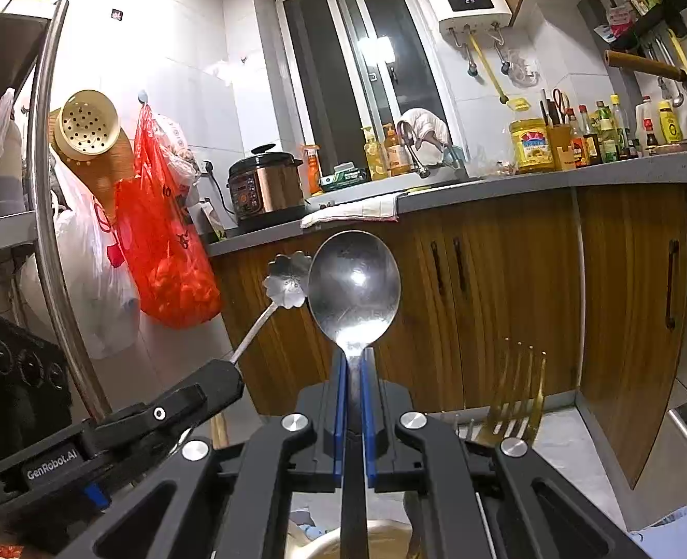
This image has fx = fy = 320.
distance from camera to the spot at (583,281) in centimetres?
73.5

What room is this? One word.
kitchen

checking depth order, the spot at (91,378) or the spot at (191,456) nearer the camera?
spot at (191,456)

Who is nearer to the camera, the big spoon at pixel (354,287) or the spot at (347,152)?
big spoon at pixel (354,287)

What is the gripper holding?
a metal spoon

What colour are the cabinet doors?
brown

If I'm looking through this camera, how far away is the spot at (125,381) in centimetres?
67.6

